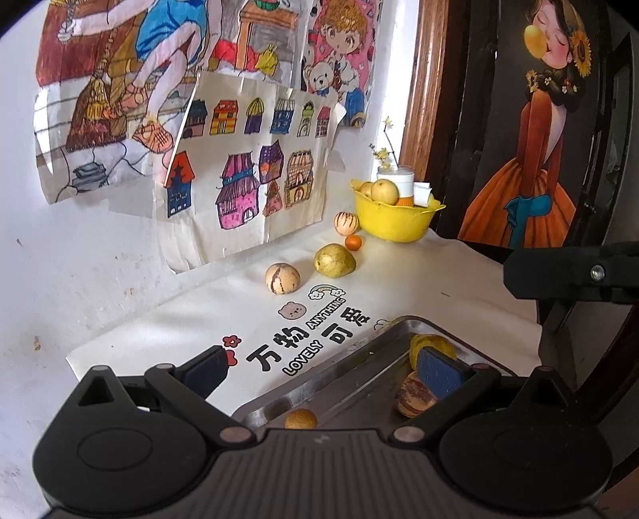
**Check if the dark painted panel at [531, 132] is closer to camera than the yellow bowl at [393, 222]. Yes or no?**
No.

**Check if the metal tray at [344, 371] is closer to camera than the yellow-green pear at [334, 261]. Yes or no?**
Yes.

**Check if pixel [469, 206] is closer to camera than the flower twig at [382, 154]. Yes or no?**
No.

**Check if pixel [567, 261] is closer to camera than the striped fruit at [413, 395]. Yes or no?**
Yes.

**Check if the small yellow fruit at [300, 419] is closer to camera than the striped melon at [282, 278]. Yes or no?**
Yes.

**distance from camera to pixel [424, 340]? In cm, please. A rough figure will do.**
~31 centimetres.

